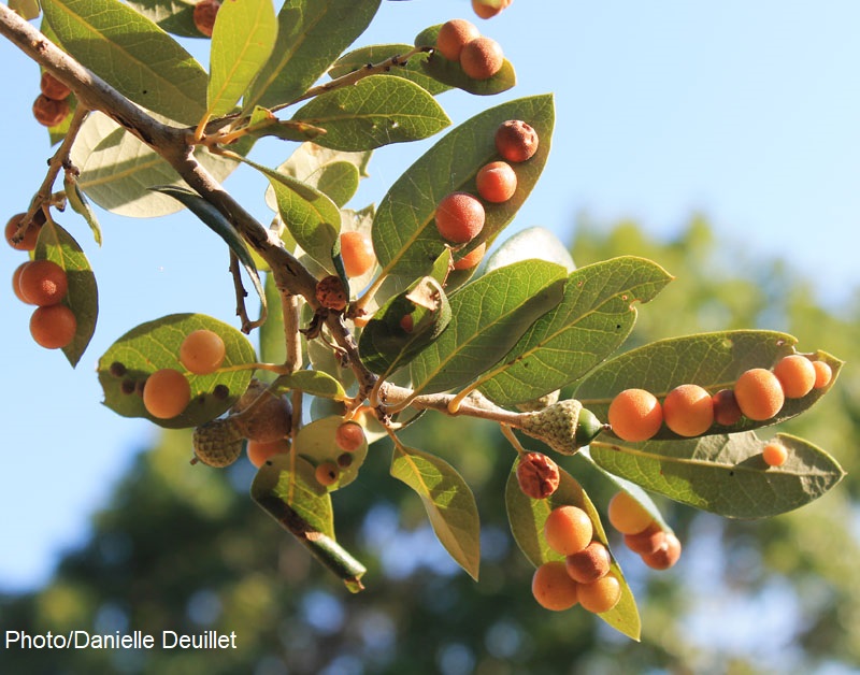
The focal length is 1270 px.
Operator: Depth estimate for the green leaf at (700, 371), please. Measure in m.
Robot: 0.283
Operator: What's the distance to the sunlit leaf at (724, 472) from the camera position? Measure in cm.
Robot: 29.3
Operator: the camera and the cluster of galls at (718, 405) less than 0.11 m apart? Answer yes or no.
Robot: no
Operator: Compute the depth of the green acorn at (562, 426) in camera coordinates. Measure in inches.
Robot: 10.5
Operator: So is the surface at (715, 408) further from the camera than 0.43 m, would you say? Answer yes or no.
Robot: no
